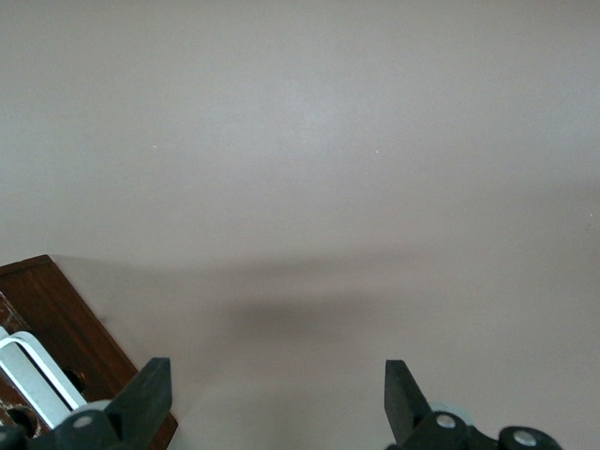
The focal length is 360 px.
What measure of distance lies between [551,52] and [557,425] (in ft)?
1.99

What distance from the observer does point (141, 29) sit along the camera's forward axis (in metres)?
0.51

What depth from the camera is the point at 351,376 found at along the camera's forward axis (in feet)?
1.99

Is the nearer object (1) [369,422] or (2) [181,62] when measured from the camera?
(2) [181,62]

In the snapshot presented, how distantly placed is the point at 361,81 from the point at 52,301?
54.7cm

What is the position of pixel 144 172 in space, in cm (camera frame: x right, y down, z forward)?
(-23.7, -8.6, 54.5)

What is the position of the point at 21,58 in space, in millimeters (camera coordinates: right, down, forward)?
(-400, -244, 516)

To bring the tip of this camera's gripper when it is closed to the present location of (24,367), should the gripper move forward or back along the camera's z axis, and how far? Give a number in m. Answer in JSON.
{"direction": "forward", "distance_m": 0.252}

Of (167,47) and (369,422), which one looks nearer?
(167,47)

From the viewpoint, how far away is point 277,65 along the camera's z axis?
20.40 inches

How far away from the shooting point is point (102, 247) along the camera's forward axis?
22.24 inches

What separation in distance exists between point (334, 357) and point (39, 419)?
0.40m

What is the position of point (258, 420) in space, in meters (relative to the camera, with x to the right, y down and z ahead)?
(-0.077, 0.327, 0.622)

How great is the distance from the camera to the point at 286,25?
50.9 cm

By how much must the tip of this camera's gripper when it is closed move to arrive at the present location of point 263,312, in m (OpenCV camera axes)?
(-0.050, 0.080, 0.422)

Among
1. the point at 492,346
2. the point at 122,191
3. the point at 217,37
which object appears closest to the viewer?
the point at 217,37

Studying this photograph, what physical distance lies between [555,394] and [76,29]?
3.089 ft

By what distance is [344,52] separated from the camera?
515 millimetres

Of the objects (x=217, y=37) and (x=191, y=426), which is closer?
(x=217, y=37)

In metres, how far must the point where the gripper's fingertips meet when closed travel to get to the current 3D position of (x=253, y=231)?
0.41

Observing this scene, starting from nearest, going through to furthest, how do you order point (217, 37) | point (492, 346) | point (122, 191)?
point (217, 37), point (122, 191), point (492, 346)

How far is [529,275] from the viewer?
22.73 inches

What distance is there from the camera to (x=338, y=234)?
563 millimetres

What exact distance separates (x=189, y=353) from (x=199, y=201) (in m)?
0.26

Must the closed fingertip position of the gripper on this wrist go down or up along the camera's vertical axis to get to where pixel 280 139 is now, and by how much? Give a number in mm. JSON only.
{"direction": "up", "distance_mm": 187}

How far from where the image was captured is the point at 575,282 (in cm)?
58.0

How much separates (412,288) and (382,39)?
1.228ft
